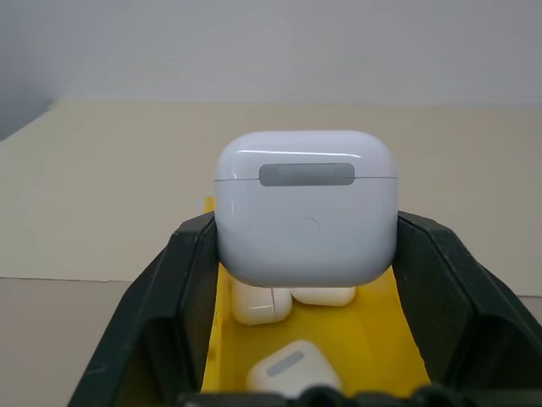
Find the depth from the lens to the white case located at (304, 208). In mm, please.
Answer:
85 millimeters.
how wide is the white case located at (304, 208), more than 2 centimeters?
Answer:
Yes.
